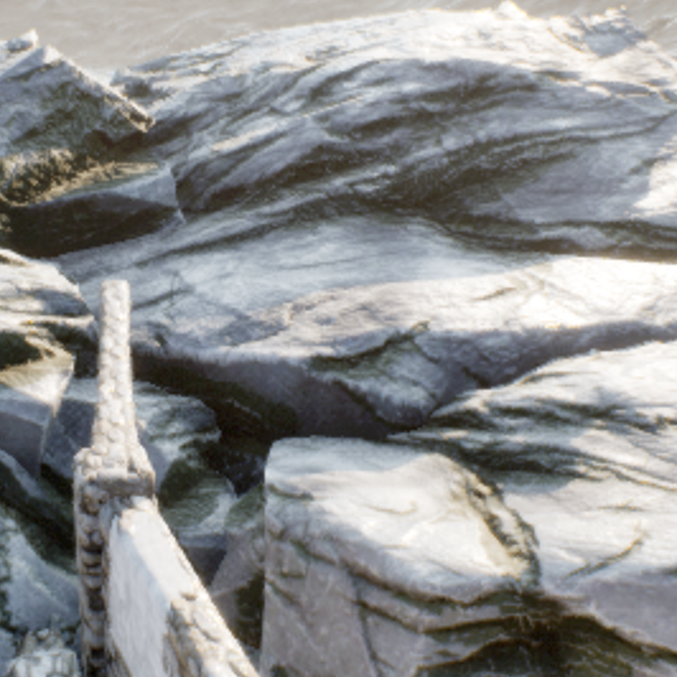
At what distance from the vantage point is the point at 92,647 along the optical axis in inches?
324

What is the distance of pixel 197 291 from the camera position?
13558mm

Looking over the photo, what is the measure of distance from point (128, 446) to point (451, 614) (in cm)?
335

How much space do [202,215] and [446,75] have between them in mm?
6271

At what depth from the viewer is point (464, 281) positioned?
13.7 meters

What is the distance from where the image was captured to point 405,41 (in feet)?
64.5

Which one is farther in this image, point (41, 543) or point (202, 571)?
point (202, 571)

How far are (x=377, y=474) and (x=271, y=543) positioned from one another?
5.23 feet

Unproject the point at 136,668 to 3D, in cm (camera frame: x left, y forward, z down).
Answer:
(181, 743, 282)

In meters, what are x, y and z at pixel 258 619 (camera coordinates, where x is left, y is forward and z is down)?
(1.05, 10.36, 3.27)

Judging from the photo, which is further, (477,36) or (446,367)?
(477,36)

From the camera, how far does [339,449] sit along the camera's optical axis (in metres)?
11.3

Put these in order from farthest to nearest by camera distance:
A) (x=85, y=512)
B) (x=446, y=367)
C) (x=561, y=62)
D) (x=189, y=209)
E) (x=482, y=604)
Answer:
1. (x=561, y=62)
2. (x=189, y=209)
3. (x=446, y=367)
4. (x=482, y=604)
5. (x=85, y=512)

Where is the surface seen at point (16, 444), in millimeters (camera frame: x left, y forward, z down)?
(3972, 9806, 1299)

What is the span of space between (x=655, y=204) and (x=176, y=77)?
1246 cm

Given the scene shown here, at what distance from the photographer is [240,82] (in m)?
19.3

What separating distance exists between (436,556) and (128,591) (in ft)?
9.92

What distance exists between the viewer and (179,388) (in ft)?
41.1

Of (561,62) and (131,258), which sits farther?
(561,62)

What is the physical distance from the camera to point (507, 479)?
1018 cm

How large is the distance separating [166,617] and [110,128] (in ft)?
43.4

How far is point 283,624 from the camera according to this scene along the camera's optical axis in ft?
30.7

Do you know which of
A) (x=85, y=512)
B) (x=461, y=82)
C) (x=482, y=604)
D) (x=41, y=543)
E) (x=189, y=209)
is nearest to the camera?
(x=85, y=512)
